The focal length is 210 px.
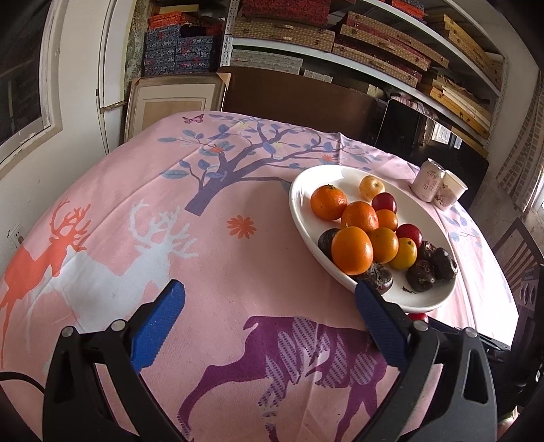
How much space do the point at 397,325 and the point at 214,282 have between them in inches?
5.91

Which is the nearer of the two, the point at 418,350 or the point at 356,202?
the point at 418,350

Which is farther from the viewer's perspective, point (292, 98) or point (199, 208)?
point (292, 98)

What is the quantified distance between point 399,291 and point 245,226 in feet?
0.615

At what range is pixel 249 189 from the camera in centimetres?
28.4

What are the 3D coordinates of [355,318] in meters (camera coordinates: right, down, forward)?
(0.081, 0.089, 0.170)

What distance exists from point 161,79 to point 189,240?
1244 mm

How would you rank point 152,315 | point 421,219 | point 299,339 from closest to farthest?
point 152,315, point 299,339, point 421,219

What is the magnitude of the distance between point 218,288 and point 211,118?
0.469 metres

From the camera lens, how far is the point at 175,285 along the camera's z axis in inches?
3.97

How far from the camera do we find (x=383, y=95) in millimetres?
972

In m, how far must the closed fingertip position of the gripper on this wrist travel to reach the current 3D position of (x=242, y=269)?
0.066

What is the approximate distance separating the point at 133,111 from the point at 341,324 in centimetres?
143.5

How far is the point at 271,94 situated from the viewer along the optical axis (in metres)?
0.969

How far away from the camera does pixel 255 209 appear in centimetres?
25.5

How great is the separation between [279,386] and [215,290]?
3.80 inches

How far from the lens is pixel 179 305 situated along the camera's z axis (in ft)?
0.338

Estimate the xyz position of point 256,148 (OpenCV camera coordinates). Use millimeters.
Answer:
(-24, -144, 384)

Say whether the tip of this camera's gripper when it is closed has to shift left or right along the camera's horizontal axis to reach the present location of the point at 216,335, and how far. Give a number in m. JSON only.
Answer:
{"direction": "left", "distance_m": 0.040}

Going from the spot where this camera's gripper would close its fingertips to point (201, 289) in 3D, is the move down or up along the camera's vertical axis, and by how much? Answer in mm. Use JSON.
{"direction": "down", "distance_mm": 22}

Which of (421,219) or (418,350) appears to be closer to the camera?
(418,350)

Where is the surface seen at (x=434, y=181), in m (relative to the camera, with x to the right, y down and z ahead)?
(0.367, -0.094, 0.352)

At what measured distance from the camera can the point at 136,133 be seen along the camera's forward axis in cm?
102.5

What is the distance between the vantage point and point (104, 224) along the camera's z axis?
185 millimetres

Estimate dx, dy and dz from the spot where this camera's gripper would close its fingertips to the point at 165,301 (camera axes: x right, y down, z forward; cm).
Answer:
(-5.0, 0.3, -4.4)

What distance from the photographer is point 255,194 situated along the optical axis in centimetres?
27.5

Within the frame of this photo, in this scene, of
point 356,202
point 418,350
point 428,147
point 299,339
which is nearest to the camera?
point 418,350
